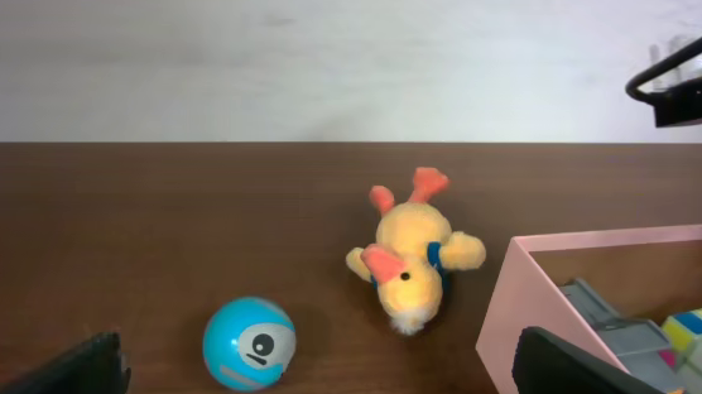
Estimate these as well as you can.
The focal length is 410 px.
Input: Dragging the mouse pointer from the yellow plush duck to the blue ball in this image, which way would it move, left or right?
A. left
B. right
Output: A
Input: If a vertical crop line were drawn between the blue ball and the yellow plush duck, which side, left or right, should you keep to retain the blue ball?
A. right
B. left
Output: B
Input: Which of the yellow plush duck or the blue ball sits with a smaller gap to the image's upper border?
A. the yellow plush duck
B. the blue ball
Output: A
